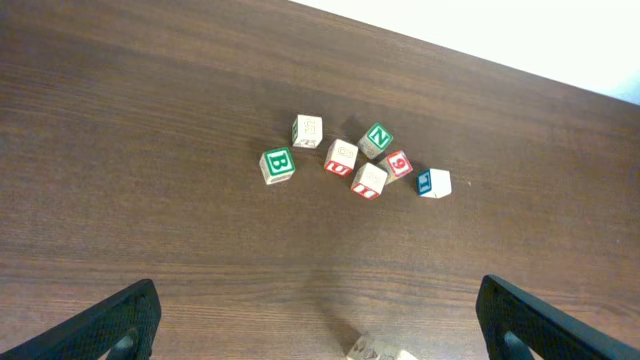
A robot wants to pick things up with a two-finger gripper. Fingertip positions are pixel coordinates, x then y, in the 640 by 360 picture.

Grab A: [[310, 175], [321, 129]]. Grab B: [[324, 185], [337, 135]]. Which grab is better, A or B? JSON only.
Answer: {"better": "B", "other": "slips"}

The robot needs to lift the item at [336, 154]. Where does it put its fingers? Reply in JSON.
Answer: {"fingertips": [[334, 188], [341, 136]]}

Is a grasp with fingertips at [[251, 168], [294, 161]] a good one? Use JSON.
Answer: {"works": true}

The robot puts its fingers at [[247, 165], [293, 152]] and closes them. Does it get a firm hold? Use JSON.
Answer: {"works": true}

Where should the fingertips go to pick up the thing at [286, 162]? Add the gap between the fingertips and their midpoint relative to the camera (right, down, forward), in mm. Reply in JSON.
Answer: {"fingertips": [[253, 177], [295, 161]], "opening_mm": 56, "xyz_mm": [-54, -14, 384]}

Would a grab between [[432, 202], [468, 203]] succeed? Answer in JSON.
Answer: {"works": false, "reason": "finger_hits_object"}

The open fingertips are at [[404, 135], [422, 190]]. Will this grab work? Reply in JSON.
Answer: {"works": false, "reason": "finger_hits_object"}

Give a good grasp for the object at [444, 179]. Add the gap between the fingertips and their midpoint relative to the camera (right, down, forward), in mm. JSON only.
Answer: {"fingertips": [[417, 158], [439, 215]], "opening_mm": 84, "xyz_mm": [148, 7, 447]}

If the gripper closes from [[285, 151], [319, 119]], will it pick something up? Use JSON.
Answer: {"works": true}

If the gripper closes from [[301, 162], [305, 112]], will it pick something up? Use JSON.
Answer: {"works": true}

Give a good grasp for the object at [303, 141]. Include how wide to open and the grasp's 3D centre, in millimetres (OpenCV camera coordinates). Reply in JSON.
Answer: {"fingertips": [[283, 133], [323, 139]], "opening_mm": 52, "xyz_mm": [-22, -56, 410]}

